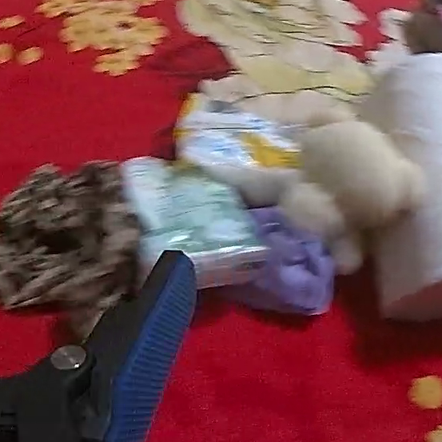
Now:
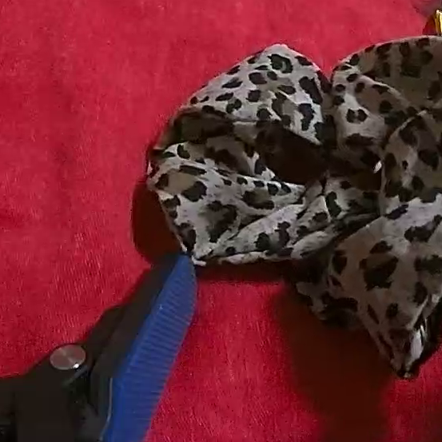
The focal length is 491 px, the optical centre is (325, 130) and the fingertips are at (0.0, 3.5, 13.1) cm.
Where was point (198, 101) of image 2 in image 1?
out of view
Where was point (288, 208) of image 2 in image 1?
[50, 270]
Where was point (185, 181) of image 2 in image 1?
out of view
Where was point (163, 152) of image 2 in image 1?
out of view
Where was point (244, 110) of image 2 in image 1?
[15, 216]
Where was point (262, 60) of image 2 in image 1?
[32, 179]
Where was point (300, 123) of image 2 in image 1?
[44, 221]
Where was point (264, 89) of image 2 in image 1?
[30, 200]
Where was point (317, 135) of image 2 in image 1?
[55, 226]
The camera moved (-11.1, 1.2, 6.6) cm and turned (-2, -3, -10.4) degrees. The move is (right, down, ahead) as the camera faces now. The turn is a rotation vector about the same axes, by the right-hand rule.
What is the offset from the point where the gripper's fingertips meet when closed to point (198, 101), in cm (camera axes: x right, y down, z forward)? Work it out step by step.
Match in image 1: out of view, so can't triangulate
Depth ≈ 12.8 cm
Right of the camera = (x − centre x) × depth ÷ focal length = (198 − 325) × 12.8 ÷ 491 = -3.3 cm
Down from the camera = (y − centre y) × depth ÷ focal length = (101 − 130) × 12.8 ÷ 491 = -0.8 cm
Offset = (right, down, depth) − fingertips = (-3.3, -0.8, 12.8) − (0.0, 3.5, 13.1) = (-3.3, -4.3, -0.3) cm
Between the fingers? no
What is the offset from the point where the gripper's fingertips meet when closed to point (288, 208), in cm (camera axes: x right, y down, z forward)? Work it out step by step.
Match in image 1: (50, 270)
Lens distortion: too large to triangulate
Depth ≈ 11.8 cm
Right of the camera = (x − centre x) × depth ÷ focal length = (288 − 325) × 11.8 ÷ 491 = -0.9 cm
Down from the camera = (y − centre y) × depth ÷ focal length = (208 − 130) × 11.8 ÷ 491 = 1.9 cm
Offset = (right, down, depth) − fingertips = (-0.9, 1.9, 11.8) − (0.0, 3.5, 13.1) = (-0.9, -1.6, -1.3) cm
Between the fingers? no
